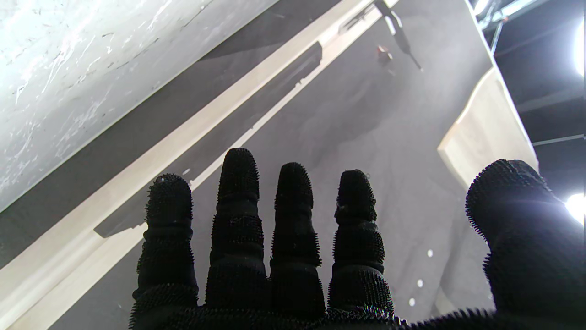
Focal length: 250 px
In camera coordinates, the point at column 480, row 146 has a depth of 34 inches.
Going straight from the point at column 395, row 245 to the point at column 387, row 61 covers 20 inches.
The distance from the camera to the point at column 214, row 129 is 19 inches.
